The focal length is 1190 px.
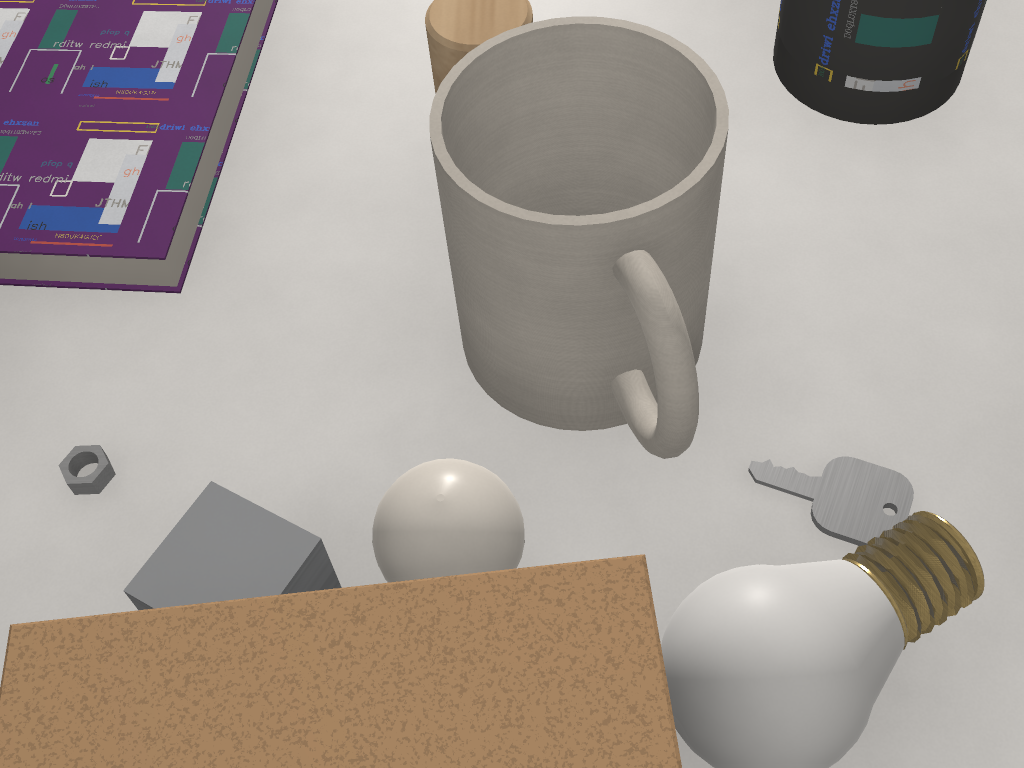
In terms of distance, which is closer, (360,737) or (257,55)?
(360,737)

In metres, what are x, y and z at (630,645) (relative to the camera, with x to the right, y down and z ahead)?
(0.022, 0.049, 0.221)

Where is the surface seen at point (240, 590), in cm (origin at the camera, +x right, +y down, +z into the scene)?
(-6.6, 5.0, 28.9)

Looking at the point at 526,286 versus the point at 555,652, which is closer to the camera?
the point at 555,652

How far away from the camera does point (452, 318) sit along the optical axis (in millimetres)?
377

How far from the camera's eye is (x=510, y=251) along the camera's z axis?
291mm

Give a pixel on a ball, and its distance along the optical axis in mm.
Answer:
(447, 523), 292 mm

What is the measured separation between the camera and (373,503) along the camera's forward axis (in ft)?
1.118

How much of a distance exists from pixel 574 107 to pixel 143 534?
17.4 centimetres

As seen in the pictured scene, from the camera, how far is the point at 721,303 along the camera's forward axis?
14.73 inches

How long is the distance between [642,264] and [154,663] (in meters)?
0.140

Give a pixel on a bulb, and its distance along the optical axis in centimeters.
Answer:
[808,644], 25.8 centimeters

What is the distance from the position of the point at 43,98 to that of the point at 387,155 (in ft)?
0.406

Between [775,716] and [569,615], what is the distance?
61 mm

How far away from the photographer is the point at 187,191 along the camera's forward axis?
391mm

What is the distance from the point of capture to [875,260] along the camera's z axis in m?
0.380

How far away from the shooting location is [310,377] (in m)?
0.367

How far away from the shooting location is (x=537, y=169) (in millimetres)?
359

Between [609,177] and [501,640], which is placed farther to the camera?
[609,177]
